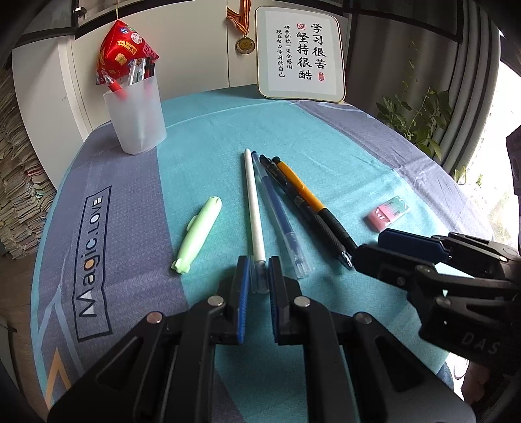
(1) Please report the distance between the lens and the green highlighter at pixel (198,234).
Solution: Approximately 13.0 centimetres.
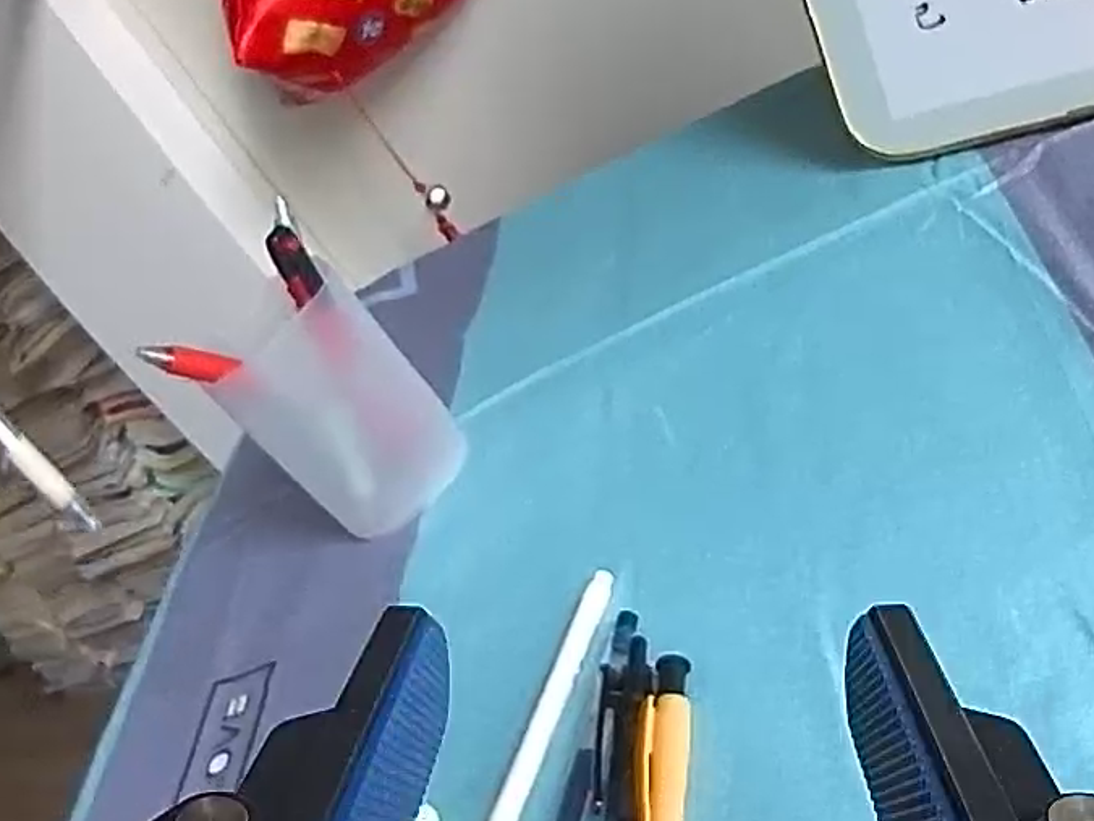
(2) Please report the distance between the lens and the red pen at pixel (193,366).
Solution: Approximately 34.7 centimetres.
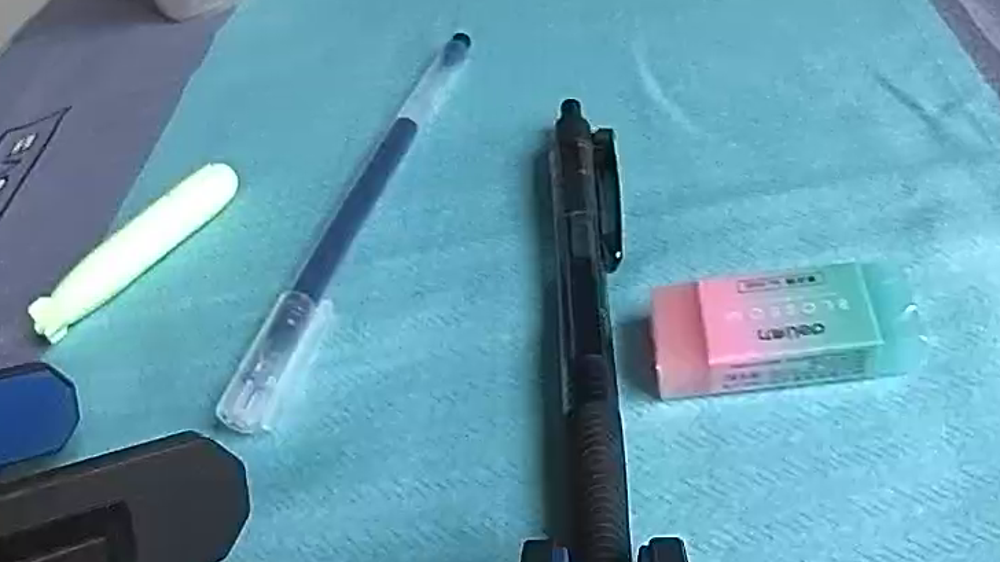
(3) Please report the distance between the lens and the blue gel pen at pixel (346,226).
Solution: Approximately 19.1 centimetres.
